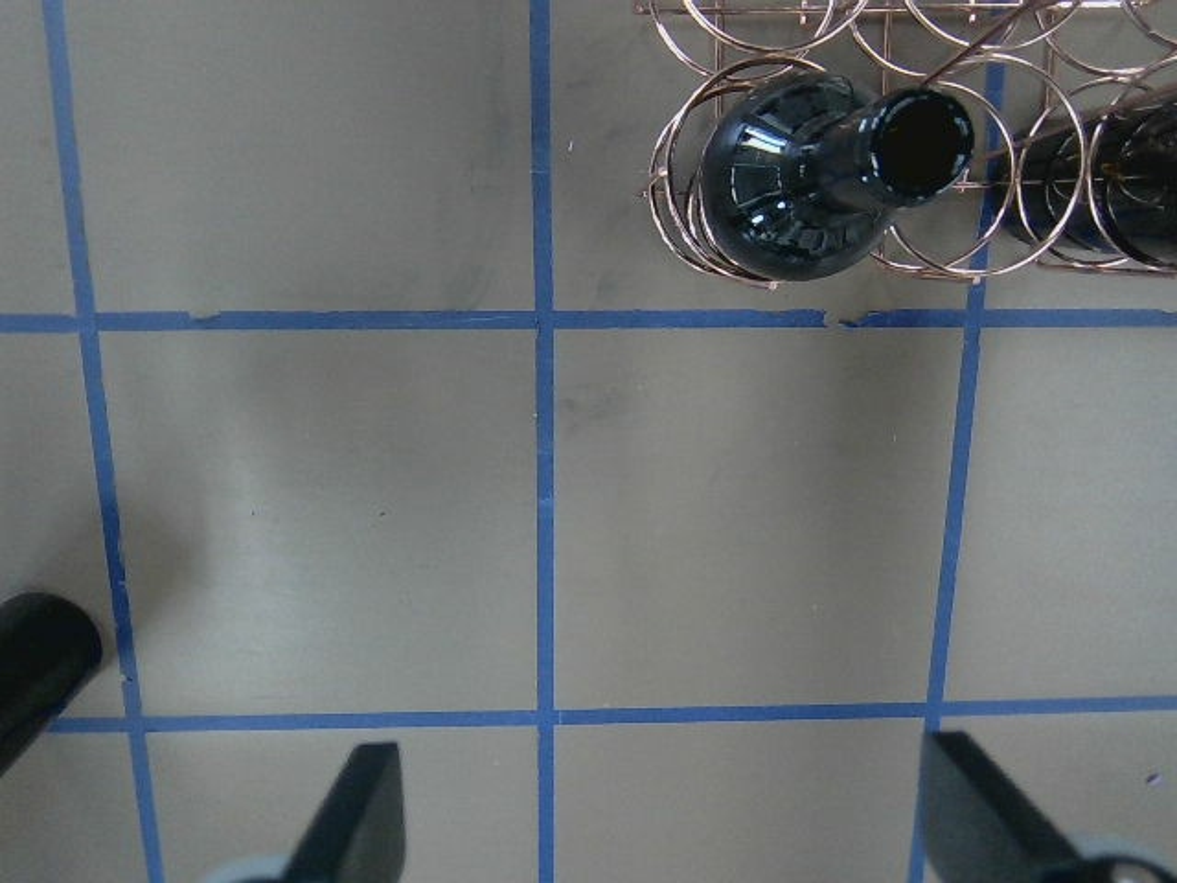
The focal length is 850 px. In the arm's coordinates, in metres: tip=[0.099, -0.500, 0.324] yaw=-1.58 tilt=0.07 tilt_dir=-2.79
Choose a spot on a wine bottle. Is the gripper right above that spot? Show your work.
Wine bottle: at (811, 164)
Spot straight below the gripper: (600, 453)
Error right in the picture ≈ 0.058 m
Error up in the picture ≈ 0.125 m
Picture right, in the arm's axes = (cos(yaw), sin(yaw)) = (cos(-1.58), sin(-1.58)) = (-0.009, -1.000)
Picture up, in the arm's axes = (-sin(yaw), cos(yaw)) = (1.000, -0.009)
Move = error right × picture right + error up × picture up = 0.058 × (-0.009, -1.000) + 0.125 × (1.000, -0.009) = (0.124, -0.059) m
Target = tip + move = (0.099, -0.500) + (0.124, -0.059) = (0.223, -0.559) m
Distance to move = √(0.124² + (-0.059)²) = 0.137 m
Lined up (within 0.02 m)? 0.137 ≥ 0.02, so no
